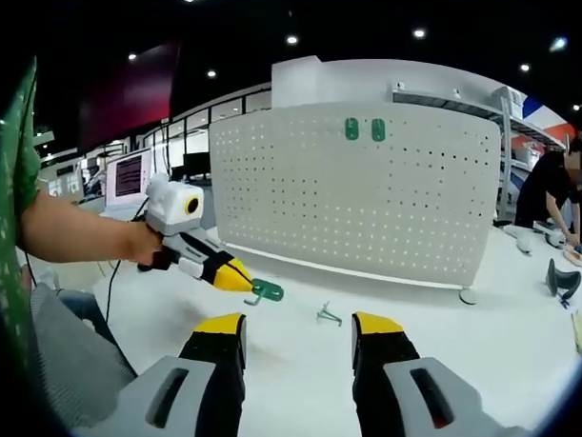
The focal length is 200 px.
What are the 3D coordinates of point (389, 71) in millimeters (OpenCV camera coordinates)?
(1301, -2012, 1952)

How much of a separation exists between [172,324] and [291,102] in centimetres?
290.9

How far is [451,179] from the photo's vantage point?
28.5cm

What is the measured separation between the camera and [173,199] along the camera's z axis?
22.2cm

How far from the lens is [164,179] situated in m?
0.222

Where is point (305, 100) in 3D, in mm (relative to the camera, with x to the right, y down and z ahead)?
(183, -1650, 2461)

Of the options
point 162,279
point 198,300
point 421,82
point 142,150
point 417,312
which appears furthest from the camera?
point 421,82

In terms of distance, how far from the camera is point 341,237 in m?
0.424

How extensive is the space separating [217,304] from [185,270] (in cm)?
16.1

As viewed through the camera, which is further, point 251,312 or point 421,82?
point 421,82

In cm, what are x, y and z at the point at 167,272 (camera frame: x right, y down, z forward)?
(-32.2, 13.8, 43.7)

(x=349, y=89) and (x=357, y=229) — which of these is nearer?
(x=357, y=229)

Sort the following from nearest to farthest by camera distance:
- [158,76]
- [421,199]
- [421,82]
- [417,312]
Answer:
1. [417,312]
2. [421,199]
3. [158,76]
4. [421,82]

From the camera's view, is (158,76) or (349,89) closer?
(158,76)

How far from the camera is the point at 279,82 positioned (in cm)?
247.1

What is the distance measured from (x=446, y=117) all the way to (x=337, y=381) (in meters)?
0.463

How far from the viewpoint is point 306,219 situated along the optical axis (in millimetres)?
451

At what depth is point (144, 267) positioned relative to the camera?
1.405 feet

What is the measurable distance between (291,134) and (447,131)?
1.049 ft

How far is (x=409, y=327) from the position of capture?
0.260m

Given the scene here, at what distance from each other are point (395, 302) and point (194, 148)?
212.06 inches

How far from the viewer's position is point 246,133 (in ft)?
1.501

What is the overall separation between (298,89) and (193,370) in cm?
304.2
